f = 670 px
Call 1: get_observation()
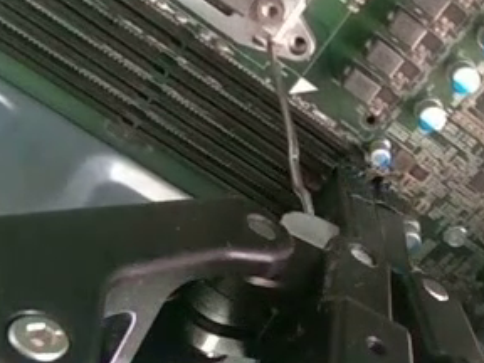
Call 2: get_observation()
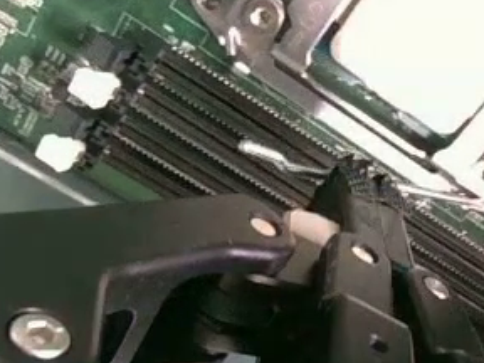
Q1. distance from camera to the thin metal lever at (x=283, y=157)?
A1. Roughly 7.1 in.

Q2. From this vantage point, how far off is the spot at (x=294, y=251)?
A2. Roughly 4.6 in.

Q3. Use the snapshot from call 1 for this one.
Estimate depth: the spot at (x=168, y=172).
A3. Roughly 8.9 in.

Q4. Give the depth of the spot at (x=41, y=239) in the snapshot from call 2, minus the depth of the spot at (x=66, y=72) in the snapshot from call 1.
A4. -5.1 in.

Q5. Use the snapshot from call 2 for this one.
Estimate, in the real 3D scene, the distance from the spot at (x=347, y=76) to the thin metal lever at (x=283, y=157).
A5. Roughly 1.1 in.

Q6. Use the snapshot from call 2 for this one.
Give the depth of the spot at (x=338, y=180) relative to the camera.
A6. Roughly 5.9 in.

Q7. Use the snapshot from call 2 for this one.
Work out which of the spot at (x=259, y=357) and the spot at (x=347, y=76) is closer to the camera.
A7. The spot at (x=259, y=357).

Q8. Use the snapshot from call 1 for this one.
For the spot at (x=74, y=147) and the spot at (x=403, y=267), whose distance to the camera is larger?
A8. The spot at (x=74, y=147).

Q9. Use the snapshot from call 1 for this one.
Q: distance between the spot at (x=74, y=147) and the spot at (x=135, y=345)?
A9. Roughly 5.2 in.

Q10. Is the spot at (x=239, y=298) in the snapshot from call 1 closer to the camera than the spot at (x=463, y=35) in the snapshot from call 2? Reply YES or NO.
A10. YES.

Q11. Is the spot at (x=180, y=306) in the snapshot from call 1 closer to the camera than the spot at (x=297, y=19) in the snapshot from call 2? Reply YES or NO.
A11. YES.

